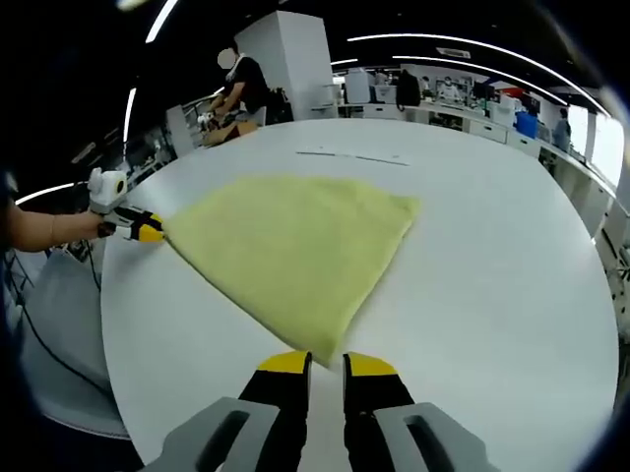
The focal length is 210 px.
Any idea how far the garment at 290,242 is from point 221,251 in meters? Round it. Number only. 0.09
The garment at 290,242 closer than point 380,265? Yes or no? No.
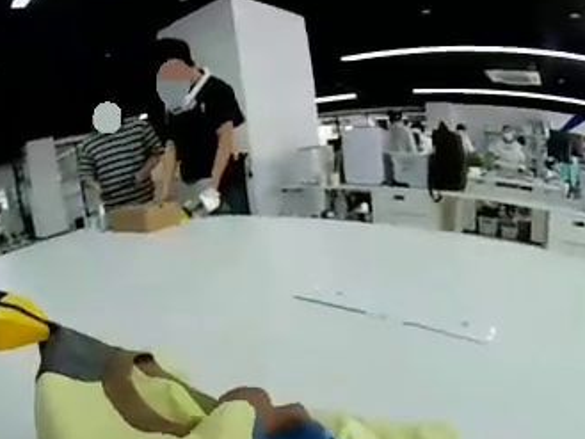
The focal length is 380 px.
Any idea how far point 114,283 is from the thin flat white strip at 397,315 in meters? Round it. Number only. 0.55
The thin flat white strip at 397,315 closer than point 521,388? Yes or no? No.
